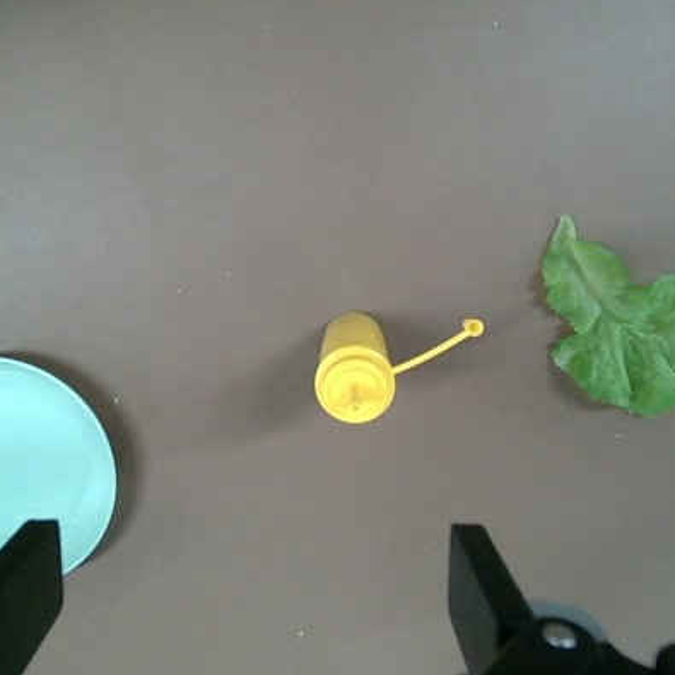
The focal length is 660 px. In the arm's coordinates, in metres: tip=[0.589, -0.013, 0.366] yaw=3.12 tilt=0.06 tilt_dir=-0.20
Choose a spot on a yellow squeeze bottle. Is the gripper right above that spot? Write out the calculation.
Yellow squeeze bottle: at (356, 373)
Going straight down, the gripper lands at: (315, 324)
Offset right in the picture ≈ 0.028 m
Offset up in the picture ≈ -0.006 m
Picture right, in the arm's axes = (cos(yaw), sin(yaw)) = (cos(3.12), sin(3.12)) = (-1.000, 0.022)
Picture up, in the arm's axes = (-sin(yaw), cos(yaw)) = (-0.022, -1.000)
Move = offset right × picture right + offset up × picture up = 0.028 × (-1.000, 0.022) + (-0.006) × (-0.022, -1.000) = (-0.028, 0.007) m
Target = tip + move = (0.589, -0.013) + (-0.028, 0.007) = (0.561, -0.006) m
Length of the move = √((-0.028)² + 0.007²) = 0.029 m
Lined up (within 0.02 m)? 0.029 ≥ 0.02, so no
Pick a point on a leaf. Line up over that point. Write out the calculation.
Leaf: at (636, 351)
Going straight down, the gripper lands at: (315, 324)
Offset right in the picture ≈ 0.248 m
Offset up in the picture ≈ -0.020 m
Picture right, in the arm's axes = (cos(yaw), sin(yaw)) = (cos(3.12), sin(3.12)) = (-1.000, 0.022)
Picture up, in the arm's axes = (-sin(yaw), cos(yaw)) = (-0.022, -1.000)
Move = offset right × picture right + offset up × picture up = 0.248 × (-1.000, 0.022) + (-0.020) × (-0.022, -1.000) = (-0.248, 0.025) m
Target = tip + move = (0.589, -0.013) + (-0.248, 0.025) = (0.341, 0.012) m
Length of the move = √((-0.248)² + 0.025²) = 0.249 m
Lined up to begin with (within 0.02 m)? 0.249 ≥ 0.02, so no
